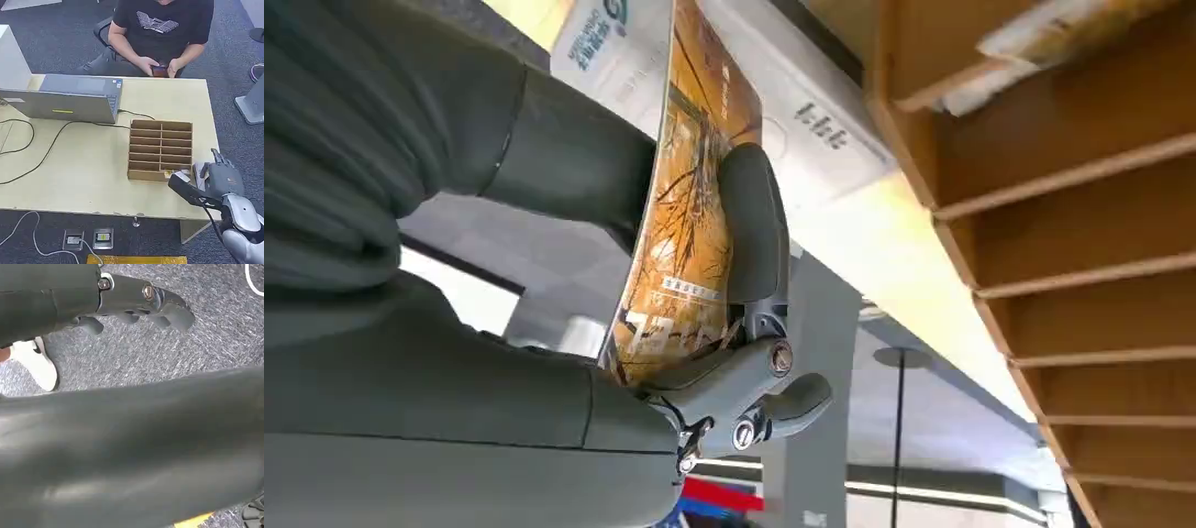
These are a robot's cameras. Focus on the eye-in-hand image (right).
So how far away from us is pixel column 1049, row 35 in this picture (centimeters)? Around 9.2 centimeters.
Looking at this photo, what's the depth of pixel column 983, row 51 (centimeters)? Depth: 9.4 centimeters.
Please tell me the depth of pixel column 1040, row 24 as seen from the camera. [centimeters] The camera is 8.7 centimeters from pixel column 1040, row 24.
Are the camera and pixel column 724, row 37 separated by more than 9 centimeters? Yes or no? yes
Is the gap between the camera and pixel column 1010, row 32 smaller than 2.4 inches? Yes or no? no
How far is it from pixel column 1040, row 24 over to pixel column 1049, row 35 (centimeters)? That's roughly 0.7 centimeters.
